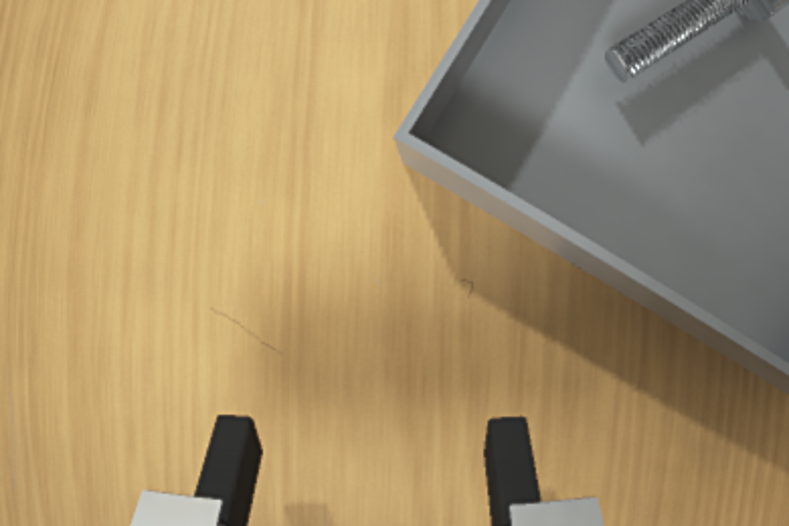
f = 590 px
How far is the tray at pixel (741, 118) beyond where the jaws currently end, along the gripper axis? 5.8 centimetres
Give me the fingertip distance to point (227, 290). 5.8 centimetres
Vertically, in the gripper's view, how far is the tray from the jaws' center line? 5.8 centimetres up
how far left or right do the fingers have to go to be in line with the tray 10.5 centimetres right
